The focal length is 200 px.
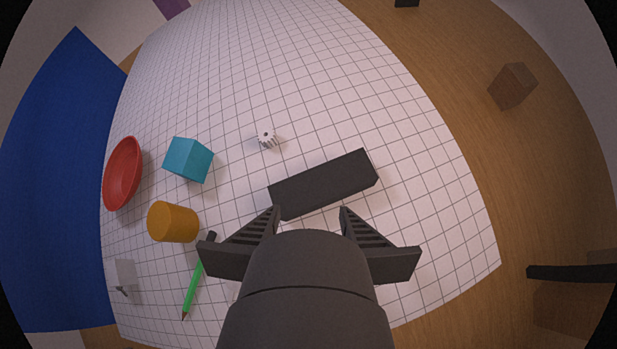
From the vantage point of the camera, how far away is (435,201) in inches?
7.30

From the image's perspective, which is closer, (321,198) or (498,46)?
(321,198)

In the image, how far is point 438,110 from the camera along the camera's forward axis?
117.0 centimetres

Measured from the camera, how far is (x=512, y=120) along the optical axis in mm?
1037

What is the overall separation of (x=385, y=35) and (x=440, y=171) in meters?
1.89

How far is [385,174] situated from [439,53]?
1.91 meters

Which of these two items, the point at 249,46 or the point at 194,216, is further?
the point at 249,46

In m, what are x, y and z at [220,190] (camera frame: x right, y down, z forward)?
(-0.107, 0.020, 0.229)

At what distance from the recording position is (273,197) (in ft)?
0.61

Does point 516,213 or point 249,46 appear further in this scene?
point 516,213

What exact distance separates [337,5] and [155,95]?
43.2 centimetres

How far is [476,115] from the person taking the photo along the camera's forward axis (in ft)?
3.64

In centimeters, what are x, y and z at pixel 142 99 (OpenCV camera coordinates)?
(-38.6, -17.5, 33.7)

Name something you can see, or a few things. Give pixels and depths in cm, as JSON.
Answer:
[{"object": "key", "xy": [232, 289], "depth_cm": 18.8}, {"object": "pencil", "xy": [196, 279], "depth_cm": 19.1}, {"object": "cube", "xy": [188, 159], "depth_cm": 20.1}, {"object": "bowl", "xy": [122, 174], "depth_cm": 27.1}, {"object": "gear", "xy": [268, 137], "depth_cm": 21.9}, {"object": "block", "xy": [323, 185], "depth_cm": 18.1}]

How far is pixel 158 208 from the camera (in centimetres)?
17.7

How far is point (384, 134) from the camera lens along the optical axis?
0.711 ft

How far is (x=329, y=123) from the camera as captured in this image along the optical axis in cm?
23.1

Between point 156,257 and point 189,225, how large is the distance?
4.00 inches
